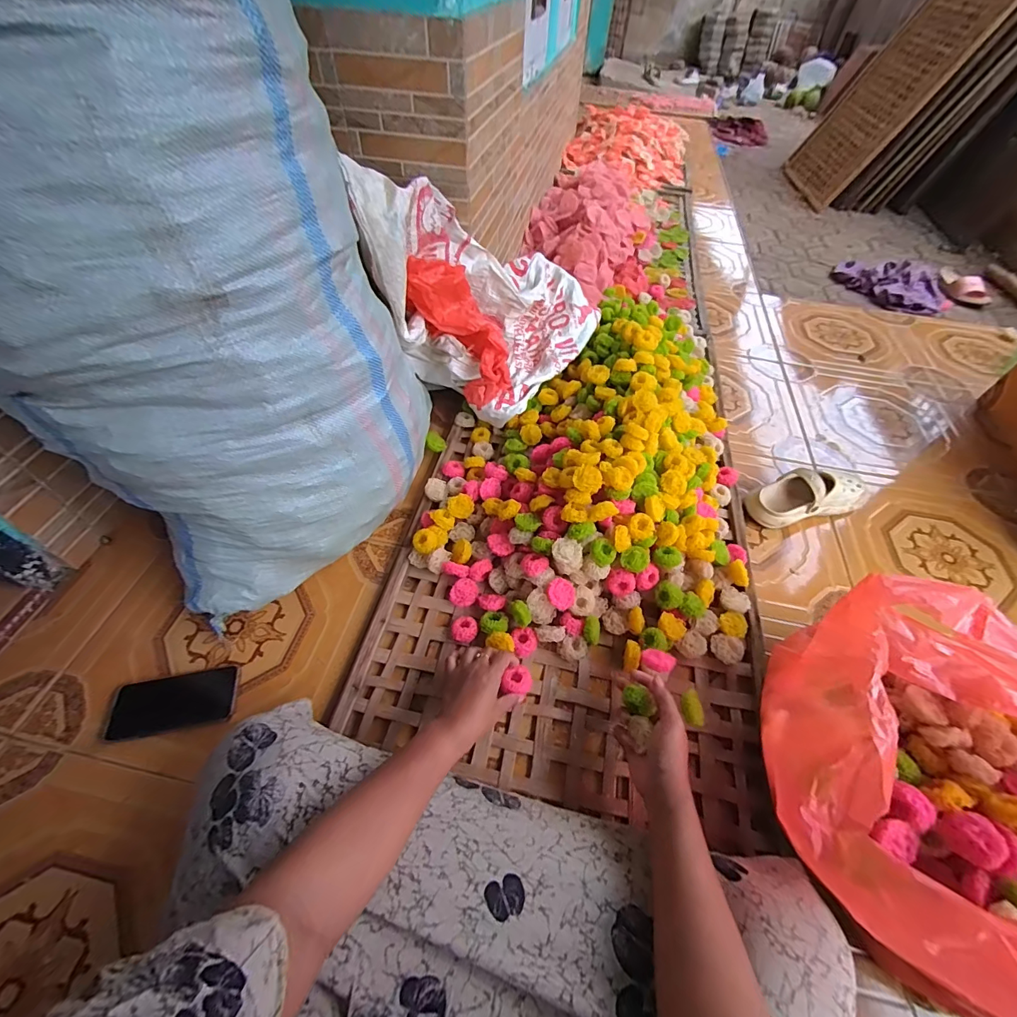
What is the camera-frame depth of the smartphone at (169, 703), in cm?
60.3
